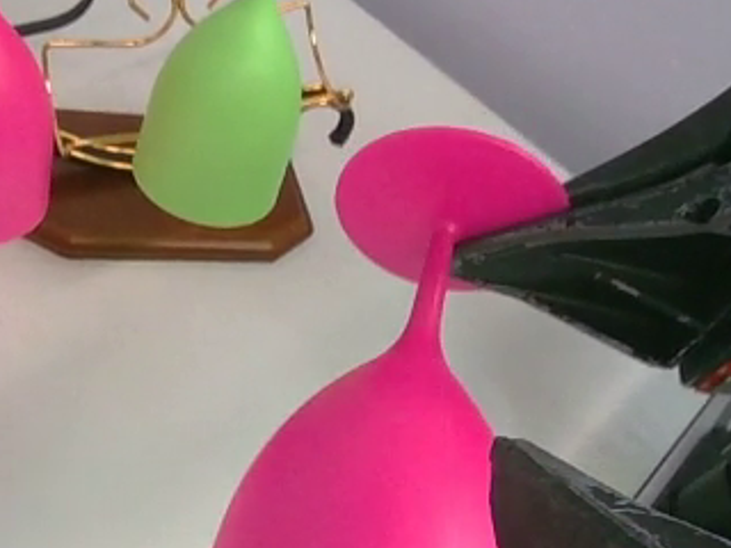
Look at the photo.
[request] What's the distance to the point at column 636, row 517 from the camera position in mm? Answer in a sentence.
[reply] The point at column 636, row 517 is at a depth of 110 mm.
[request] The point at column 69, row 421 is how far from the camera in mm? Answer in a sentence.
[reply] The point at column 69, row 421 sits 486 mm from the camera.
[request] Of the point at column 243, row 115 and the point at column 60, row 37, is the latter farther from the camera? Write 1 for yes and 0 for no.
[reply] 1
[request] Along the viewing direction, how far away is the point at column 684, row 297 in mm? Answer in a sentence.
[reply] The depth of the point at column 684, row 297 is 281 mm.
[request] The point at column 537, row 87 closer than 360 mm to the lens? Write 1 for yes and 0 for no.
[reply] 0
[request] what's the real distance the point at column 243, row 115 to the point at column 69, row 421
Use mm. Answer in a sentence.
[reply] The estimated distance from the point at column 69, row 421 to the point at column 243, row 115 is 200 mm.
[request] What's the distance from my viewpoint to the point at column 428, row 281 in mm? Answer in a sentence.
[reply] The point at column 428, row 281 appears at a camera distance of 277 mm.
